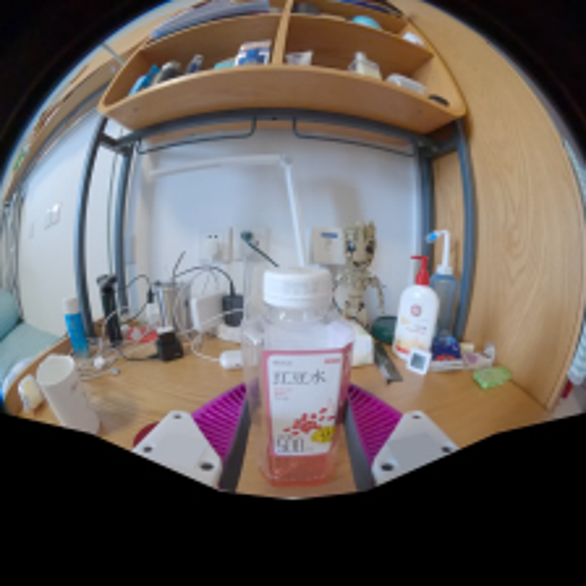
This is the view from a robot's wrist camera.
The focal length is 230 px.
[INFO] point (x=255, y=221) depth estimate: 20.9 inches
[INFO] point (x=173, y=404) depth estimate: 10.0 inches
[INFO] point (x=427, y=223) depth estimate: 20.6 inches
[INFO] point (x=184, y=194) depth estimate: 19.7 inches
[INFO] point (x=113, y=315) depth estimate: 14.5 inches
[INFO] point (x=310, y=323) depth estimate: 4.5 inches
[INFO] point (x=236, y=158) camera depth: 16.0 inches
